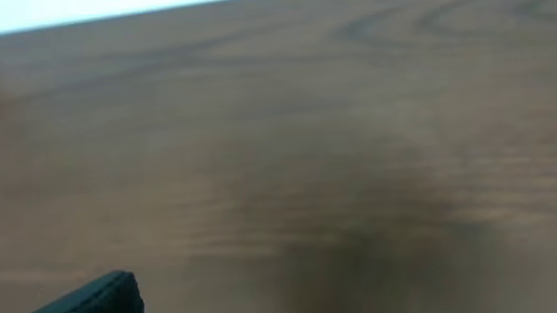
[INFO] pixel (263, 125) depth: 46.3 cm
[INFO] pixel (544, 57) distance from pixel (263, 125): 28.8 cm
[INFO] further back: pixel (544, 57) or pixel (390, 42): pixel (390, 42)
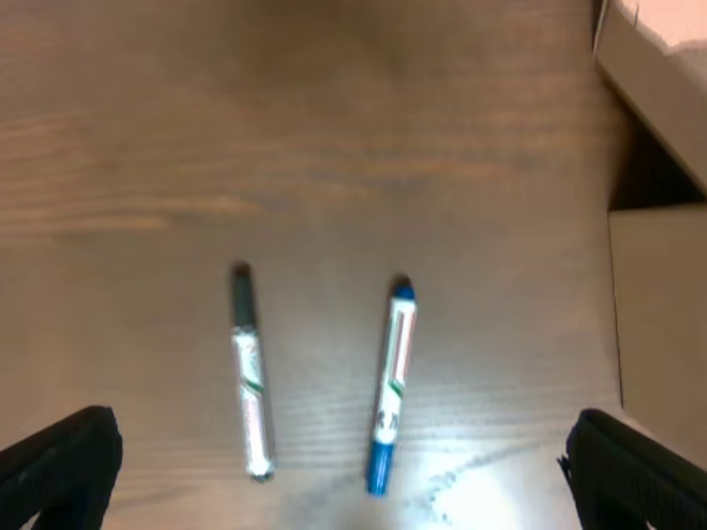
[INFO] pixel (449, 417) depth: 32.3 cm
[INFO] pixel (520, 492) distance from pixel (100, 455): 31.3 cm
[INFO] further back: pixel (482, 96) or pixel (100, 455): pixel (482, 96)
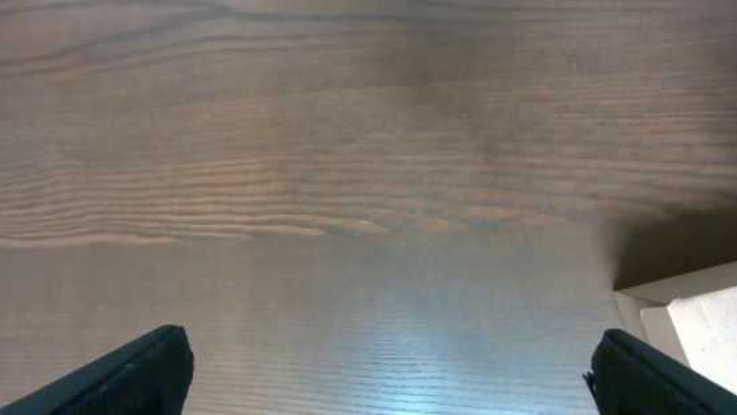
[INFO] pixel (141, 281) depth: 45.3 cm
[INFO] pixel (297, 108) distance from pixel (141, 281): 23.9 cm
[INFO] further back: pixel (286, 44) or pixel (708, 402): pixel (286, 44)
